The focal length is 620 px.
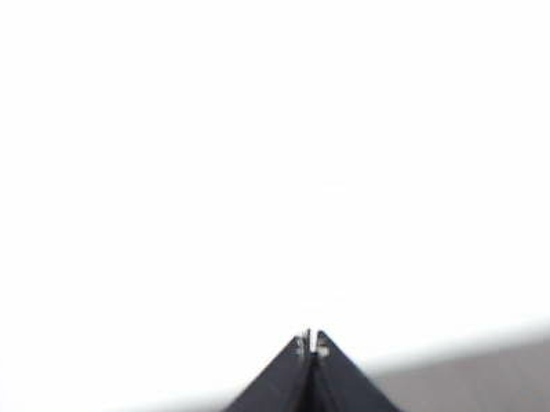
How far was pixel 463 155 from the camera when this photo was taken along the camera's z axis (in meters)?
0.790

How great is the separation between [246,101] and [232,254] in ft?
0.659

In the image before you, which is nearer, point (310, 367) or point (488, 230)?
point (310, 367)

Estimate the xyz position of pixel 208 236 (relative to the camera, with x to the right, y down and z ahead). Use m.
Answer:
(-0.085, 0.039, 0.810)

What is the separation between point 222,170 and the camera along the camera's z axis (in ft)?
2.562

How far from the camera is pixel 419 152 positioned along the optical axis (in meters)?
0.787

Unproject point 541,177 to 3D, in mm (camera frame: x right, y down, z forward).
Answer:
(349, -38, 807)

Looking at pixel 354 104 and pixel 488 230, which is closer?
pixel 354 104

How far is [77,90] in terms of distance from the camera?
74.0 centimetres

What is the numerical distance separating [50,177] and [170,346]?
27.6cm

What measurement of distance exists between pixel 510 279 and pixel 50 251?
0.616 metres

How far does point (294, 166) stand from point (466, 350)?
377 millimetres

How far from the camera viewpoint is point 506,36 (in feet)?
2.430

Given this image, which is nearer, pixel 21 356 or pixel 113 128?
pixel 113 128

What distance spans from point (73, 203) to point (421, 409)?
51.1 centimetres

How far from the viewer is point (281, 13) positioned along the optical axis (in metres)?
0.725

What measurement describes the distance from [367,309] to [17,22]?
55.7 centimetres

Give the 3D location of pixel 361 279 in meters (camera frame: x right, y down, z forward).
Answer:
(0.119, 0.100, 0.846)

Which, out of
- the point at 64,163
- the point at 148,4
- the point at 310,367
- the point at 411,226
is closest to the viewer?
the point at 310,367

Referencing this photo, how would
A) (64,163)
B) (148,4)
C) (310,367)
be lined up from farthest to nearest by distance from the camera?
(64,163), (148,4), (310,367)

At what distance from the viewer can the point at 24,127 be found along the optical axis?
75.0 centimetres

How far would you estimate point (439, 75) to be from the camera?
754mm

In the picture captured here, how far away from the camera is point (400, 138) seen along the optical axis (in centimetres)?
77.9
